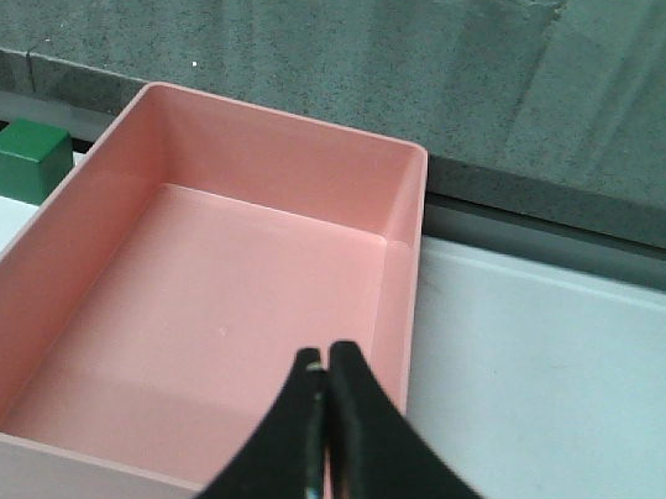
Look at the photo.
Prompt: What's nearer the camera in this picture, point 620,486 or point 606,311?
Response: point 620,486

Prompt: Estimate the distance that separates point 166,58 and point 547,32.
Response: 48.0 centimetres

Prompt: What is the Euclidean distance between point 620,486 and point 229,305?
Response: 30.3 centimetres

